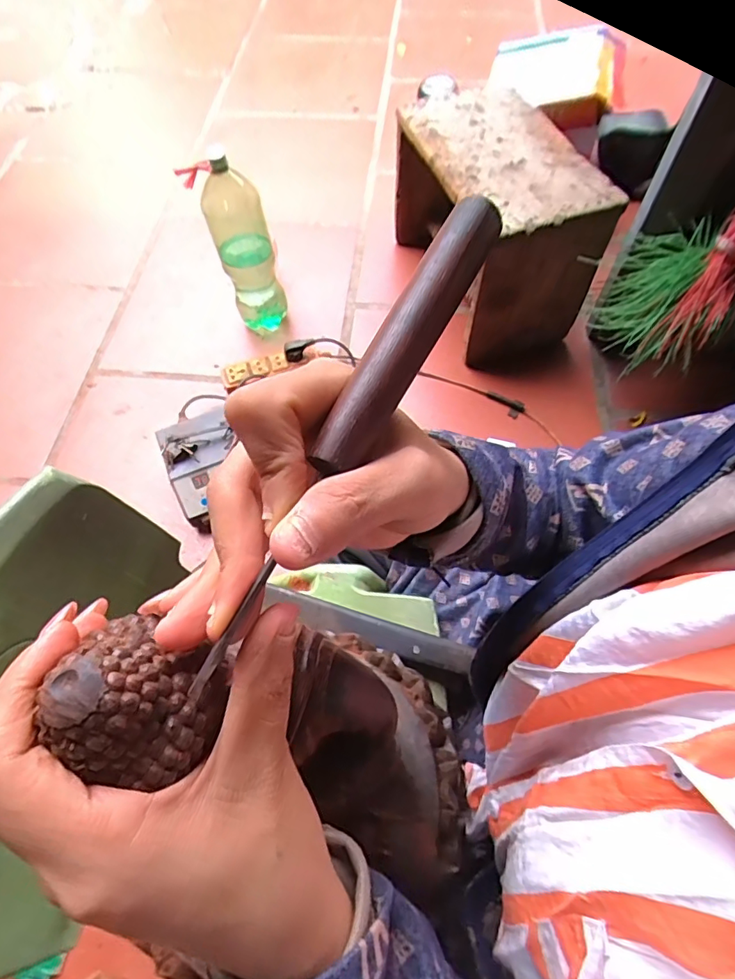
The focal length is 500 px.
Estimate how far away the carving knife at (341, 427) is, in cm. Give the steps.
Edges: (490, 201), (188, 697)
Real size across the line of sight ~ 18.7 cm
Size in the image = sqrt((490 - 188)**2 + (697 - 201)**2) = 581 px
Depth = focal length * real size / size in the image = 500 * 18.7 / 581 = 16.1 cm
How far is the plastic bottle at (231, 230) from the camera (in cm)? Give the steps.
Edges: (200, 160), (278, 330)
Real size across the line of sight ~ 34.8 cm
Size in the image = sqrt((278 - 200)**2 + (330 - 160)**2) = 187 px
Depth = focal length * real size / size in the image = 500 * 34.8 / 187 = 93.0 cm
